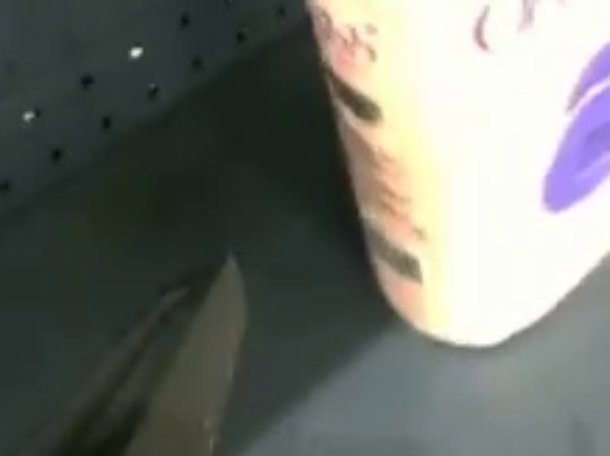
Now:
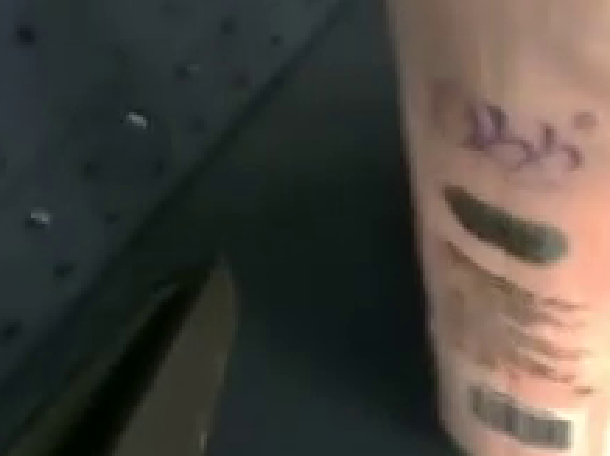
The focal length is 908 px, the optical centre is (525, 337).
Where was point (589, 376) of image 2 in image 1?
[415, 219]
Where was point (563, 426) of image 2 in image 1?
[415, 262]
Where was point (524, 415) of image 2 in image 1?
[388, 248]
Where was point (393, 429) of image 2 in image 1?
[335, 255]
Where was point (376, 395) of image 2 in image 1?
[332, 230]
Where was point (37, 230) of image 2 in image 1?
[136, 53]
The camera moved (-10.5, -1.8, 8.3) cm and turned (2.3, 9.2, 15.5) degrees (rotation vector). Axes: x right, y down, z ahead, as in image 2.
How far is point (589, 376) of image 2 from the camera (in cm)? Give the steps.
Match in image 1: (415, 219)
Lens distortion: small
Without the rotation = (415, 219) rotated by (-2.3, -9.2, -15.5) degrees = (241, 307)
Parallax in x = 241 - 589 = -348 px
Pixels from centre = 241 - 525 = -284 px
Depth = (focal length * move right - pixels from centre * move ahead) / parallax = (908 * (-10.5) - (-284) * 8.3) / (-348) = (-9534 - (-2357.2)) / (-348) = -7176.8 / (-348) = 20.6 cm
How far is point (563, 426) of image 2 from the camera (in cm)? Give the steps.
Match in image 1: (415, 262)
Lens distortion: small
Without the rotation = (415, 262) rotated by (-2.3, -9.2, -15.5) degrees = (253, 349)
Parallax in x = 253 - 563 = -310 px
Pixels from centre = 253 - 525 = -272 px
Depth = (focal length * move right - pixels from centre * move ahead) / parallax = (908 * (-10.5) - (-272) * 8.3) / (-310) = (-9534 - (-2257.6)) / (-310) = -7276.4 / (-310) = 23.5 cm
